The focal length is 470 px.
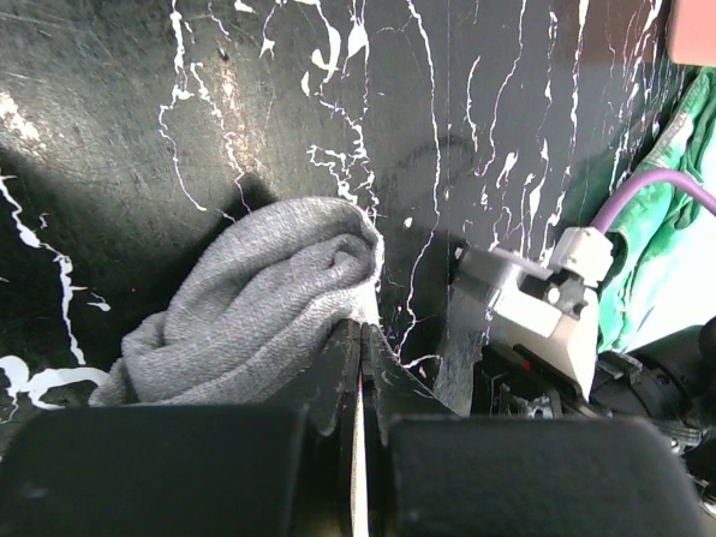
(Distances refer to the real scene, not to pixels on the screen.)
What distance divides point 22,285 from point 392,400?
0.082 metres

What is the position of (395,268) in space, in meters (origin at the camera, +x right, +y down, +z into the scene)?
(0.016, 0.000, 0.197)

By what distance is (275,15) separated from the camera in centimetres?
12.3

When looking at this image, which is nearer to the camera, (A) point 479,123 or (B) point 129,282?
(B) point 129,282

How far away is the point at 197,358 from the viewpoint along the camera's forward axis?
11.5 cm

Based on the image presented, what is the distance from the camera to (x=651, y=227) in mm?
377

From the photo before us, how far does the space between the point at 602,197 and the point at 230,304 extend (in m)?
0.344

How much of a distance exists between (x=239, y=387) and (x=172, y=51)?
0.263 ft

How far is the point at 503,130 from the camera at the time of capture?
0.226 metres

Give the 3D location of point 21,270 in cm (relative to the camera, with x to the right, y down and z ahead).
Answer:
(-7.1, 0.1, 10.0)

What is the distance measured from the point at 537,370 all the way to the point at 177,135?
0.190 m

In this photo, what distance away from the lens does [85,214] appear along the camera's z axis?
105 millimetres

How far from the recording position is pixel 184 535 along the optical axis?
2.9 centimetres

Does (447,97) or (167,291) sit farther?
(447,97)

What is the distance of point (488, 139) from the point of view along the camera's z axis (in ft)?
0.717

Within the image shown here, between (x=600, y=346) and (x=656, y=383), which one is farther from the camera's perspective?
(x=600, y=346)

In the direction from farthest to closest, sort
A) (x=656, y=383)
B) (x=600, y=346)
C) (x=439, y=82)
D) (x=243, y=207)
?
(x=600, y=346) → (x=656, y=383) → (x=439, y=82) → (x=243, y=207)

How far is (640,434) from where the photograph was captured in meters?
0.033

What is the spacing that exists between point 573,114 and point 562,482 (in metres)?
0.296

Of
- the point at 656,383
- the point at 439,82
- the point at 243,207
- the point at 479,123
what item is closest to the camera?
the point at 243,207

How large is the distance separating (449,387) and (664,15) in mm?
326

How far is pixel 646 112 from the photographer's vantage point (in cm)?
39.0

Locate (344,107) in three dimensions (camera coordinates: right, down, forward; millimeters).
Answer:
(-4, -51, 150)
